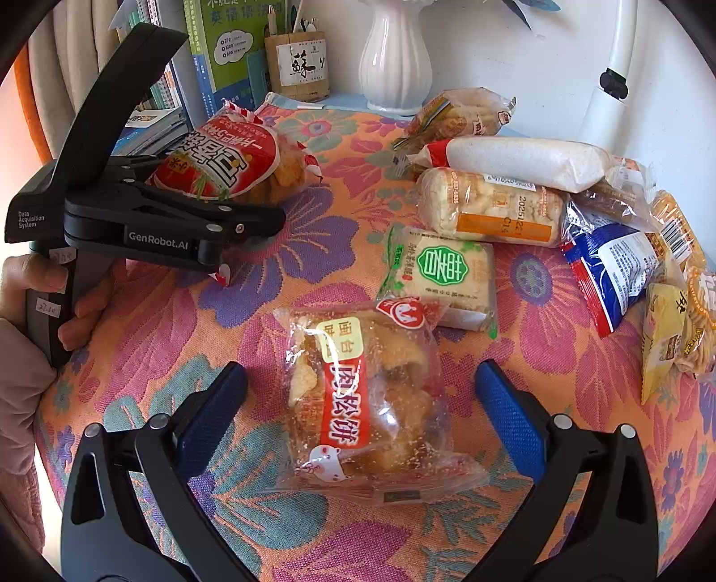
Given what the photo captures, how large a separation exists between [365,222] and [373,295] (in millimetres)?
54

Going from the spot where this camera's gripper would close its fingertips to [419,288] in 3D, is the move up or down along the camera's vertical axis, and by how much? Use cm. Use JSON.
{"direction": "up", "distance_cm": 3.6}

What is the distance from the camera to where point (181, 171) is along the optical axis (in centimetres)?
11.9

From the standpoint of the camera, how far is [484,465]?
8.5 cm

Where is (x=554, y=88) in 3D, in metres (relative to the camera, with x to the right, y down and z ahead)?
(0.264, -0.266, 0.224)

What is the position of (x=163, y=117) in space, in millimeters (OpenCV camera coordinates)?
(-285, -247, 270)

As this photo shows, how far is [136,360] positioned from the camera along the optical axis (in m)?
0.113

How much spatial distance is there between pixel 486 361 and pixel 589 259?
0.102 meters

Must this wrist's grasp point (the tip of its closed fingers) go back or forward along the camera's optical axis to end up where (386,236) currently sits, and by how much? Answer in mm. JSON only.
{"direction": "forward", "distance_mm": 30}

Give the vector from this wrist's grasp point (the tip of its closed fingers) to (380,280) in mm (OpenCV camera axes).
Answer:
(10, -40, 12)

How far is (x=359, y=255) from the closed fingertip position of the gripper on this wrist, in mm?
57

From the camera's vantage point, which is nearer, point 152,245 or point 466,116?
point 152,245

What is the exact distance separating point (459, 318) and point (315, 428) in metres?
0.075

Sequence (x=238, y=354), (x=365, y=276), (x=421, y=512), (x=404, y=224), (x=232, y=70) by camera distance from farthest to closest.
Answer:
(x=232, y=70) > (x=404, y=224) > (x=365, y=276) > (x=238, y=354) > (x=421, y=512)

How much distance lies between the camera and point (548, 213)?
116 millimetres

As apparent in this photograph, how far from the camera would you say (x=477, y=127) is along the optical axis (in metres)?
0.166

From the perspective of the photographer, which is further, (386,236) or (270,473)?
(386,236)

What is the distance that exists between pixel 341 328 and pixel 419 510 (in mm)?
78

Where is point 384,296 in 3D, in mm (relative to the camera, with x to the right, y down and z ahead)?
(11, 4, 117)

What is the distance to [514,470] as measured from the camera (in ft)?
0.266

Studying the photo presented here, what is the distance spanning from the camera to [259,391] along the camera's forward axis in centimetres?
10.7

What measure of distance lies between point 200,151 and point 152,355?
11.6 cm

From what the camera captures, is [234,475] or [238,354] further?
[238,354]

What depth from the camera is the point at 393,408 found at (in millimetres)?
76

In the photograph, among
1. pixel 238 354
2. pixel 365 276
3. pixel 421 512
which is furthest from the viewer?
pixel 365 276

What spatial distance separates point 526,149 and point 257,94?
42.3 centimetres

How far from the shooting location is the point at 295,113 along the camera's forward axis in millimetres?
284
